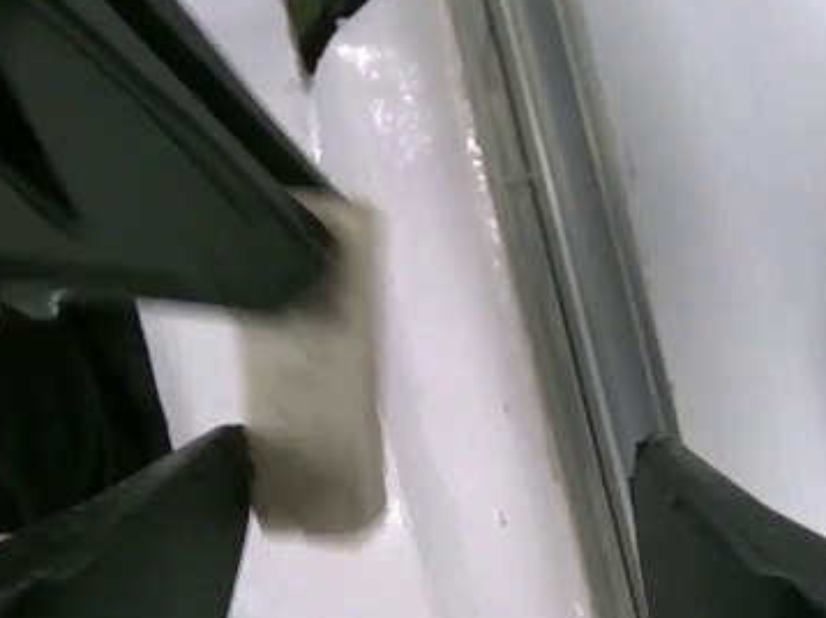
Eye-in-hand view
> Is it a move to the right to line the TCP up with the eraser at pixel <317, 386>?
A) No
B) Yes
A) No
